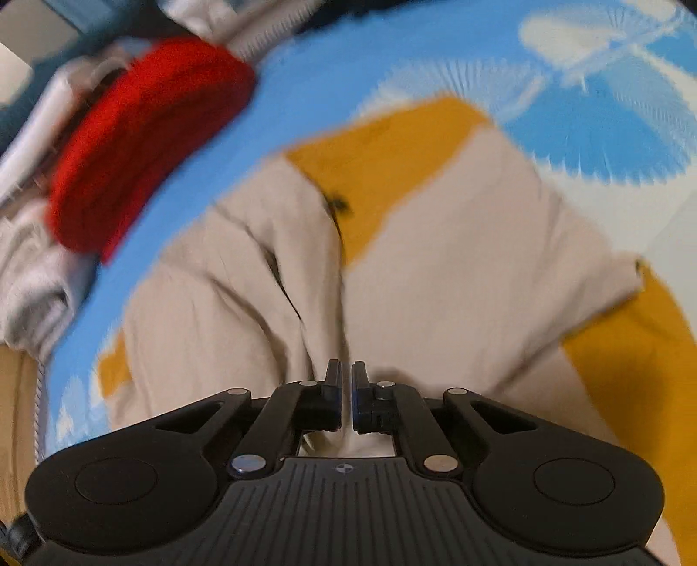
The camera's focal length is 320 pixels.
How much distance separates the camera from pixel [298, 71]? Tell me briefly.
0.532 m.
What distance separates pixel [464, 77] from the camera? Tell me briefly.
0.306 m from the camera.
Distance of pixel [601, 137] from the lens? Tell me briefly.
Depth: 0.197 m.
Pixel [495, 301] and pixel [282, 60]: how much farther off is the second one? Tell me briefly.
by 0.437 m
